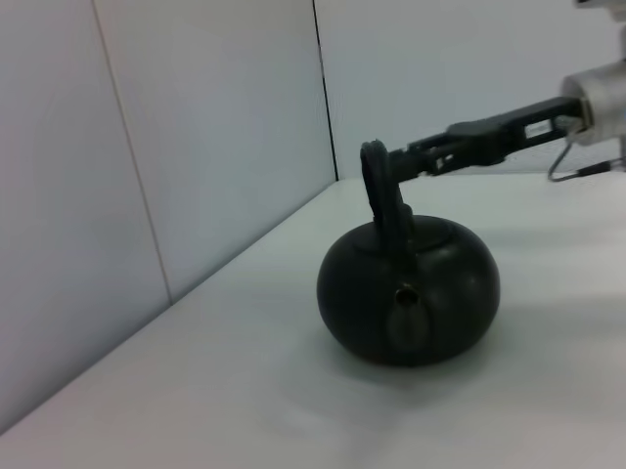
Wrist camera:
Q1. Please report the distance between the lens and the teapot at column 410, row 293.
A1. 39.3 cm

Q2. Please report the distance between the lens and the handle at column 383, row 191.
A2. 39.2 cm

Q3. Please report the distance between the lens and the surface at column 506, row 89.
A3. 77.5 cm

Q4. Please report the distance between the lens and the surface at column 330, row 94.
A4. 87.5 cm

